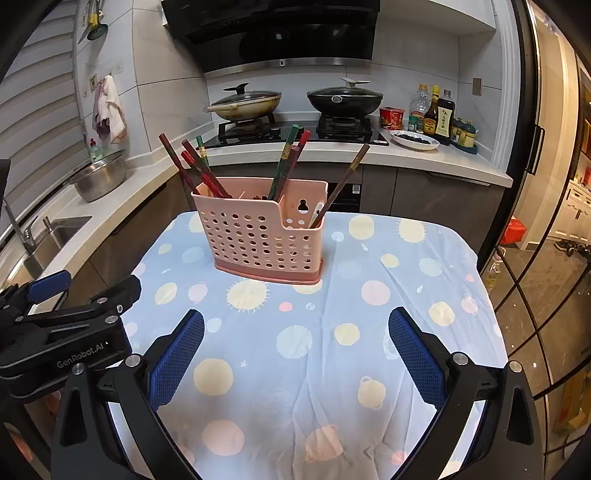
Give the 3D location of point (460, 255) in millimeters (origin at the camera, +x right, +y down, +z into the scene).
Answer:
(329, 15, 377)

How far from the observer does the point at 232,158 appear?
0.722 metres

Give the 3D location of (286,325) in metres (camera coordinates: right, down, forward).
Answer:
(-0.014, 0.104, 0.297)

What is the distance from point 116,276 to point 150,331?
0.377m

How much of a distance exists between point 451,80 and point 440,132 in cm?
45.6

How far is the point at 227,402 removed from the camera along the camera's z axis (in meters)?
0.214

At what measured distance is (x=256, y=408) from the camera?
21.0 cm

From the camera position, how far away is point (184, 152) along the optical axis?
0.774 ft

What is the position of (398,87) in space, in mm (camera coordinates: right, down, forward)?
(537, -851, 905)

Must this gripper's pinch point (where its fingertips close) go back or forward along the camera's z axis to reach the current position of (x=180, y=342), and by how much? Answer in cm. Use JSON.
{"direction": "back", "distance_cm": 5.3}

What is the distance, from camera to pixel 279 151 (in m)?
0.691

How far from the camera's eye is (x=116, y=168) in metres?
0.594

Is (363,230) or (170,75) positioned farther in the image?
(170,75)

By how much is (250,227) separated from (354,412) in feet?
0.867

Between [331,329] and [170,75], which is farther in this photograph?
[170,75]

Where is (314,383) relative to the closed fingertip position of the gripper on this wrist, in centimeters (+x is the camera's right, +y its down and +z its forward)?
(2.0, 12.1, 10.4)

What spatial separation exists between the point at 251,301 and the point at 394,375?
8.76 inches

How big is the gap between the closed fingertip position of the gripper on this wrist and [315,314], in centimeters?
18.9

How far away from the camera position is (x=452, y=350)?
239 millimetres

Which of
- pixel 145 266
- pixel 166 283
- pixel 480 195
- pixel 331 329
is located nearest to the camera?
pixel 331 329

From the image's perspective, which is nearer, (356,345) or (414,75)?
(356,345)

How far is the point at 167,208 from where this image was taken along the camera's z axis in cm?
73.7

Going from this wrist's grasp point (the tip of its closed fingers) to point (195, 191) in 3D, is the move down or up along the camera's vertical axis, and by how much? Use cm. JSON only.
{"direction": "up", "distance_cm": 11.7}

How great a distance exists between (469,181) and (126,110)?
1.347 metres

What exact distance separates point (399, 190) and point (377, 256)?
457 millimetres

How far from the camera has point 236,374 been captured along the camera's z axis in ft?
0.796

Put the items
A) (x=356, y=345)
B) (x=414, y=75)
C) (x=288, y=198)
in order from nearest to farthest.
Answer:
(x=356, y=345) → (x=288, y=198) → (x=414, y=75)
